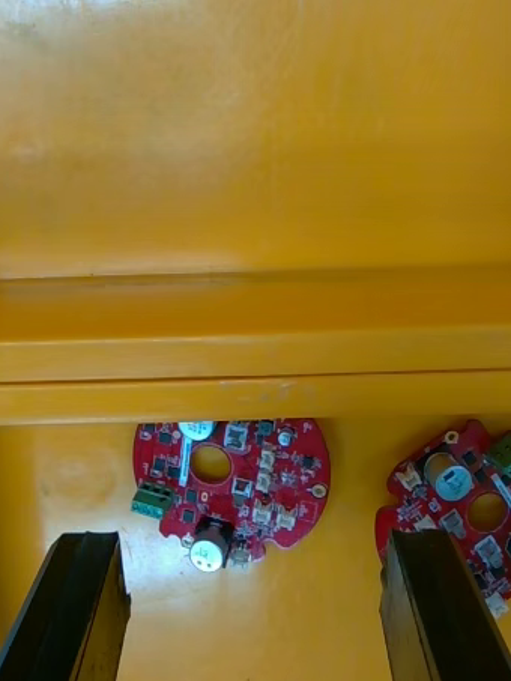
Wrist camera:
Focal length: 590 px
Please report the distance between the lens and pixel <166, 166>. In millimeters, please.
Its depth is about 238 mm.
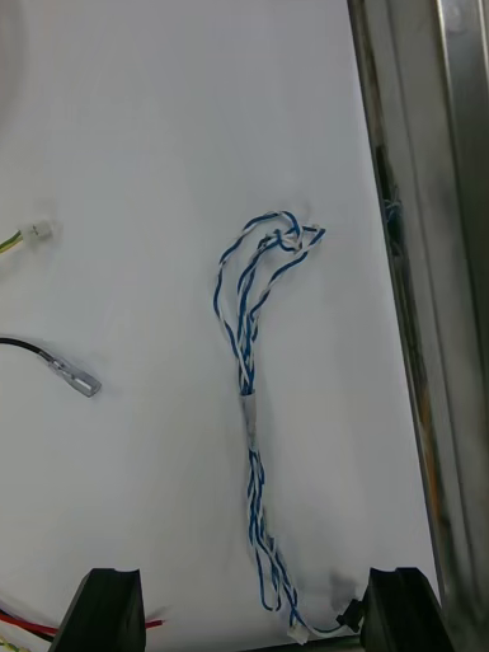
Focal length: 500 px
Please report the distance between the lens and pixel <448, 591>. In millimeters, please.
Its depth is about 181 mm.
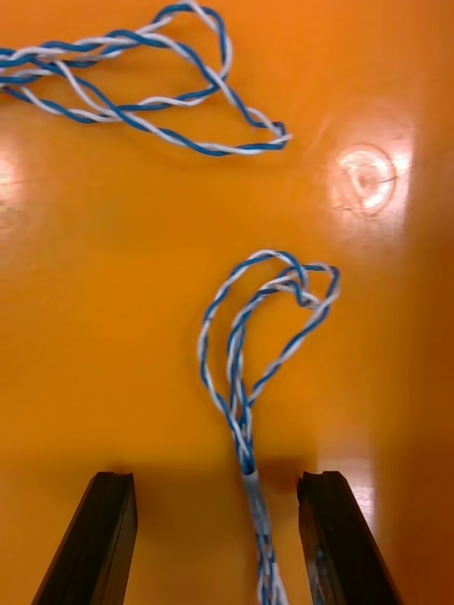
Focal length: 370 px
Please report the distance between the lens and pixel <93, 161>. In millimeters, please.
Its depth is about 87 mm.
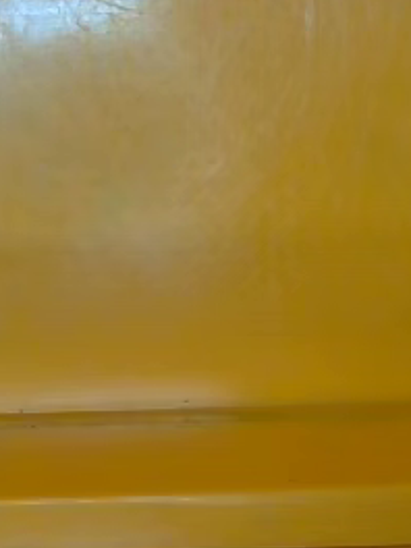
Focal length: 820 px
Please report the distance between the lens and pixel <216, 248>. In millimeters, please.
Its depth is about 248 mm.
